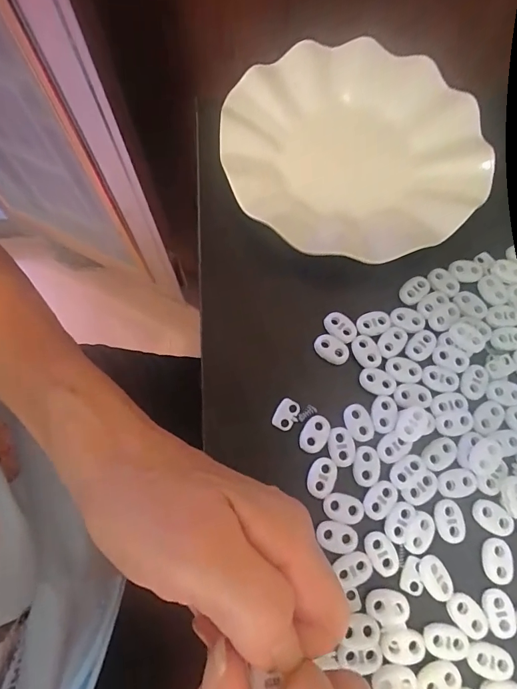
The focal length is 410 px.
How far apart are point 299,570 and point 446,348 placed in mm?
179

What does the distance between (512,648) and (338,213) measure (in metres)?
0.277

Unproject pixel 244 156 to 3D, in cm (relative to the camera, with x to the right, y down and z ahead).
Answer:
(-1.0, -13.6, 29.7)

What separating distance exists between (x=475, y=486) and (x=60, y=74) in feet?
1.912

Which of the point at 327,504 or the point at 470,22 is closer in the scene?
the point at 327,504

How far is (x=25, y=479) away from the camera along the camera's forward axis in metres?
0.256

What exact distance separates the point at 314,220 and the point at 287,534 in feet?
0.702

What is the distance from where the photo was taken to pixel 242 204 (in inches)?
10.79

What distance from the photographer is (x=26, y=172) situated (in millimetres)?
765

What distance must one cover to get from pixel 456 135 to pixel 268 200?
0.153m

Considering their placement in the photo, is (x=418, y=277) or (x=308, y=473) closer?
(x=308, y=473)

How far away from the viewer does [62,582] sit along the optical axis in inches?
10.50

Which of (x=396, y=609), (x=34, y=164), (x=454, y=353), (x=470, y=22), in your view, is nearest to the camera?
(x=396, y=609)

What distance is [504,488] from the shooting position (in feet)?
0.764

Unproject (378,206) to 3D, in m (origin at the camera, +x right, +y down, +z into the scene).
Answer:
(0.087, -0.100, 0.297)

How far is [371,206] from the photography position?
11.73 inches

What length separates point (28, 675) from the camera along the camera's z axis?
0.807 ft

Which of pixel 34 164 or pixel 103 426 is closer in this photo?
pixel 103 426

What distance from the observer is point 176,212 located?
0.751 m

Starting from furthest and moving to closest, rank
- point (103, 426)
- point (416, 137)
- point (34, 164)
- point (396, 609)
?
point (34, 164), point (416, 137), point (396, 609), point (103, 426)

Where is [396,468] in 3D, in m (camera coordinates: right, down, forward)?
(0.080, 0.072, 0.238)

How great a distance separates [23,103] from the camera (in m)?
0.576

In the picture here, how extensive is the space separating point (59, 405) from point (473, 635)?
0.235 meters
